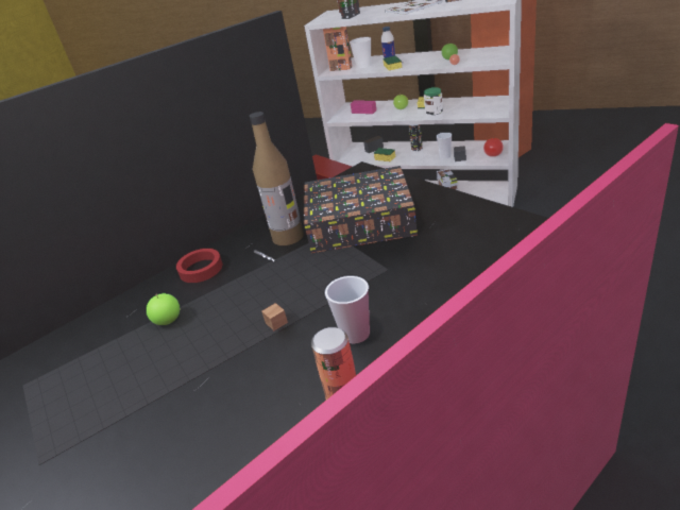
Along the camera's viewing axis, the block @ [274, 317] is thirty-nine inches out.
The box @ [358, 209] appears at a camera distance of forty-six inches.
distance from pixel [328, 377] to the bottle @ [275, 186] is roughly twenty inches
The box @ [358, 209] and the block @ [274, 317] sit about thirteen inches from each other.
